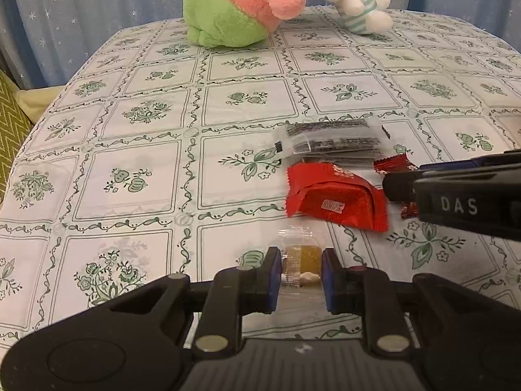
What's the span of the red packet at (324, 191) along its longest direction?

I'd put the red packet at (324, 191) at 0.062 metres.

What does the red packet at (324, 191) measure across?

That'd be about 0.033 metres.

What distance separates the red packet at (324, 191) from the camera?

Roughly 0.182 metres.

